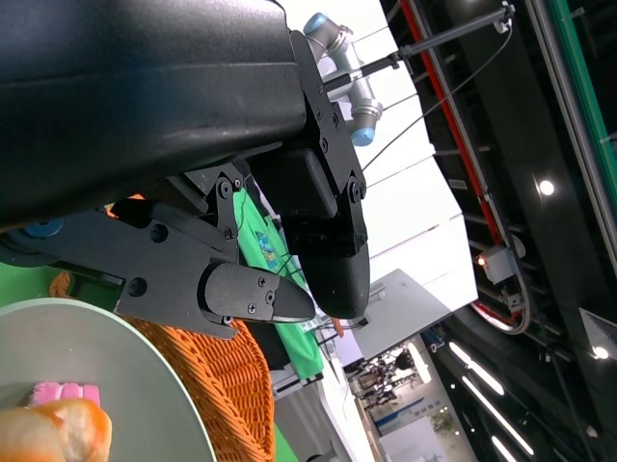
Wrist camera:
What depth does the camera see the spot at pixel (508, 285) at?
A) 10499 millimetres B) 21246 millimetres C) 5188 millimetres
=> C)
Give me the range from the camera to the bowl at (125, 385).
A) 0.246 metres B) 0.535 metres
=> A)
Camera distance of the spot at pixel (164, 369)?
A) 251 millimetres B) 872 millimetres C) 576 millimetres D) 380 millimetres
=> A)
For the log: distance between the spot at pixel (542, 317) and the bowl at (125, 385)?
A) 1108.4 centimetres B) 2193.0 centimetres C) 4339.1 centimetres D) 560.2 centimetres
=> D)
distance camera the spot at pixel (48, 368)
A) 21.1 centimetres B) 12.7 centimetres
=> A)
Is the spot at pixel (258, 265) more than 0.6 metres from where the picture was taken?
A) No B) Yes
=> B)
